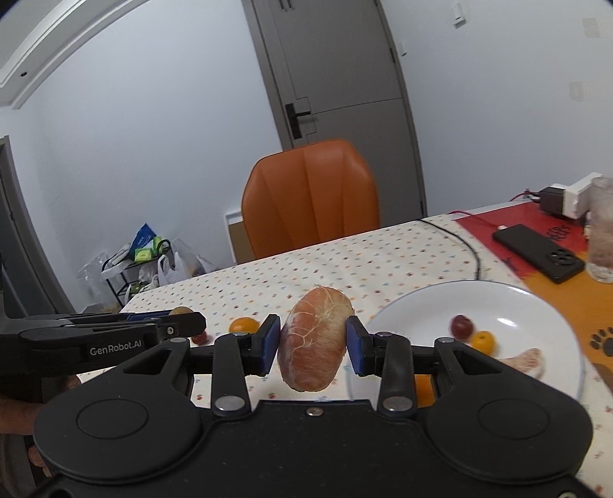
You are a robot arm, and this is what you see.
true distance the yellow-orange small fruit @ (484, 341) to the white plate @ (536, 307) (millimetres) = 70
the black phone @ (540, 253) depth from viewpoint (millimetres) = 324
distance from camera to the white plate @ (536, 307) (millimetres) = 214
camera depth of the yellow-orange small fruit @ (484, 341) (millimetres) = 216
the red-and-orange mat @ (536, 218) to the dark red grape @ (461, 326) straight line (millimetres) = 371
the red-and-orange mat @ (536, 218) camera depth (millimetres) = 430
